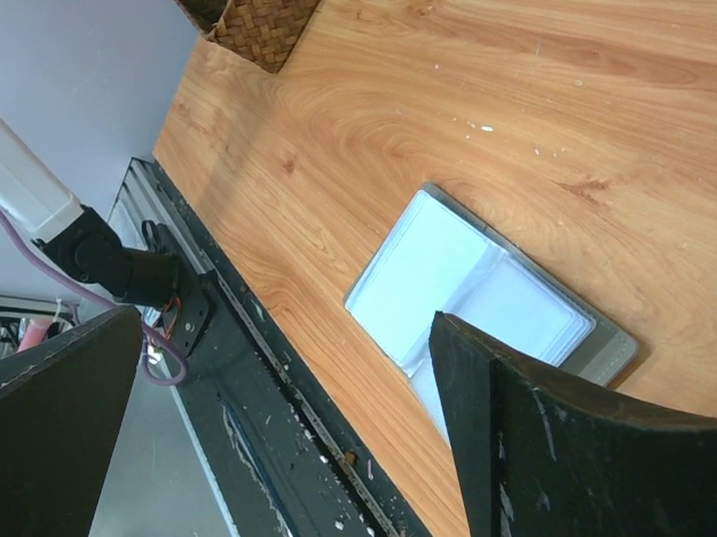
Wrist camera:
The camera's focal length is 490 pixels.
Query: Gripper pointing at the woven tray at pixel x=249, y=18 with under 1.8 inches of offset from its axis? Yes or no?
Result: no
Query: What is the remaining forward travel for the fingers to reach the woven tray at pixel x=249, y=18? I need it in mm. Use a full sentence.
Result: Depth-wise, along the approach, the woven tray at pixel x=249, y=18 lies in front of the fingers by 377 millimetres.
